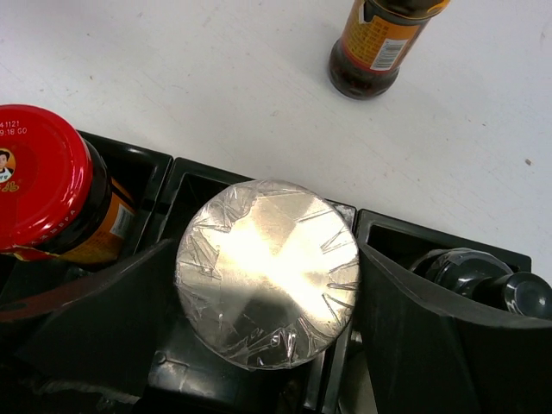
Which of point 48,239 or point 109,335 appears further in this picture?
point 48,239

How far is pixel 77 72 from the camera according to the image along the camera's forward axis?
305 mm

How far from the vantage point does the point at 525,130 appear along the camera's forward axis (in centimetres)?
33.9

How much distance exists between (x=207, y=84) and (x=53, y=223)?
0.715 feet

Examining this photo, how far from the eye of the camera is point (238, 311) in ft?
0.385

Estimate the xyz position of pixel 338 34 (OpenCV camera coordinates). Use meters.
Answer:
(0.064, -0.183, 0.345)

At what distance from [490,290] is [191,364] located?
0.204m

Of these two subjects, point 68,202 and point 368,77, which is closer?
point 68,202

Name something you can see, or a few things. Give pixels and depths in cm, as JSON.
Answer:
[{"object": "black-capped shakers", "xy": [461, 267], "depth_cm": 17.3}, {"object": "round silver-lidded jar", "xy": [266, 272], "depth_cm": 12.1}]

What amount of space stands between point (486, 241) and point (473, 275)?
0.162 metres

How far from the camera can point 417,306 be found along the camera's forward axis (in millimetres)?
83

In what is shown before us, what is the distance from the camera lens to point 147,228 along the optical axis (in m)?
0.198

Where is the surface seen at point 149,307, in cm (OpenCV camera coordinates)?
(-4.6, 3.4, 12.2)

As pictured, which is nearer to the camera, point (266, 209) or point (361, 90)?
point (266, 209)

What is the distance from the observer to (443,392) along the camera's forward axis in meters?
0.071

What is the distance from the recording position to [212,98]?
31.2 centimetres

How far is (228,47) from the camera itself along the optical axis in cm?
32.8

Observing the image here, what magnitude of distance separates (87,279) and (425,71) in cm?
36.3
